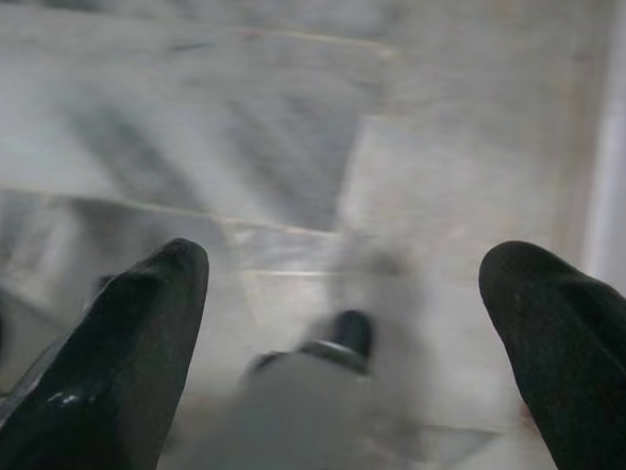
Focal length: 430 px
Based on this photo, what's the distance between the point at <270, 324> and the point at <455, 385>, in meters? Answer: roughly 0.285 meters
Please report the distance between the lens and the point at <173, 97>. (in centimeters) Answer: The depth is 81.4 centimeters.
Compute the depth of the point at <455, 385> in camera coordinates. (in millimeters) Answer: It's roughly 628 millimeters from the lens.
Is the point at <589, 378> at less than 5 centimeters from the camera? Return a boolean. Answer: False
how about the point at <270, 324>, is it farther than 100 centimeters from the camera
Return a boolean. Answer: False
